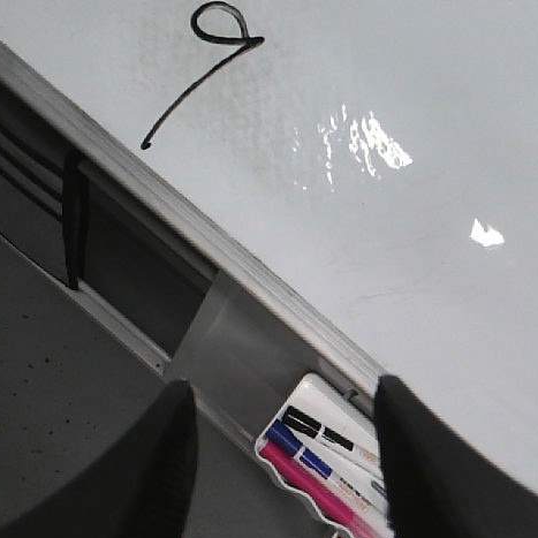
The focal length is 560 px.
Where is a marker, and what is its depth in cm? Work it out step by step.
Pixel: (280, 434)
Edge pixels: (271, 426), (370, 515)
Span in pixels = sqrt((370 - 271)^2 + (515 - 426)^2) = 133 px
Real span ≈ 10.9 cm
Depth = focal length * real span / span in pixels = 560 * 10.9 / 133 = 45.9 cm
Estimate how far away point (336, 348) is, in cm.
34.4
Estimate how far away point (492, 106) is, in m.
0.293
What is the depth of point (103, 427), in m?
1.060
